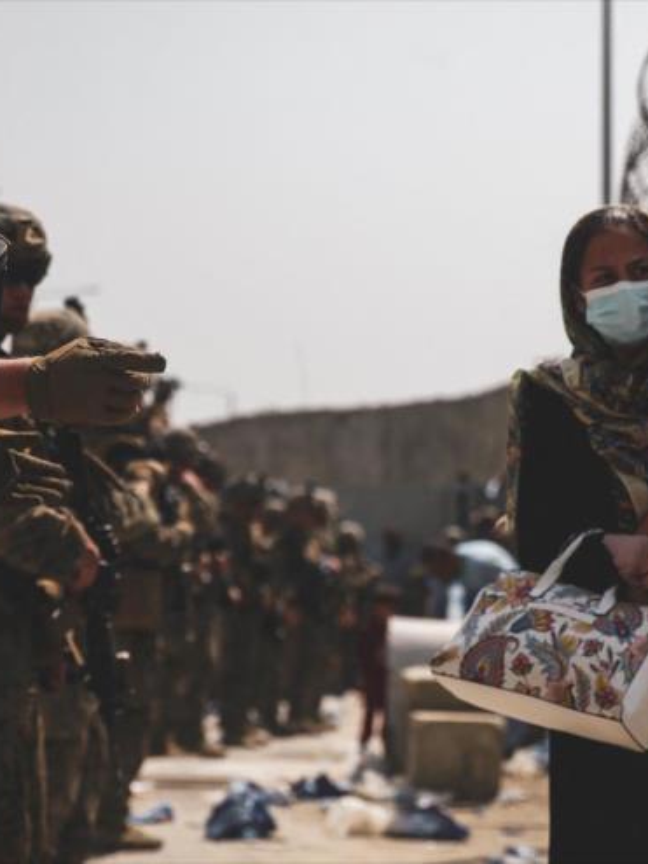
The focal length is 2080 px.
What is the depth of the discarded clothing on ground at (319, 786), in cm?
1202.3
